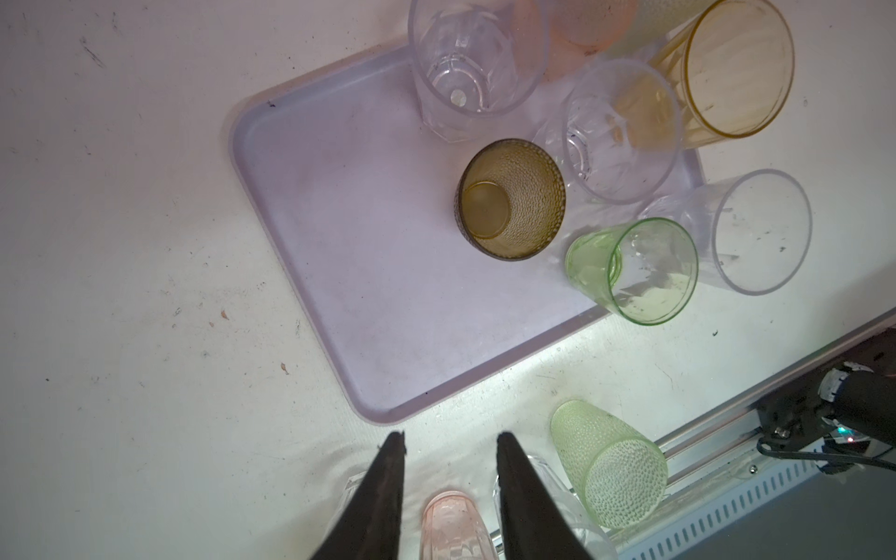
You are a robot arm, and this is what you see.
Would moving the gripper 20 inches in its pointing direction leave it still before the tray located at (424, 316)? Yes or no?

no

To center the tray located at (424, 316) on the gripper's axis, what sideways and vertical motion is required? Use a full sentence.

In the tool frame, pointing the fingers straight at the tray located at (424, 316) calls for a shift of 0.8 inches to the left and 2.7 inches down.

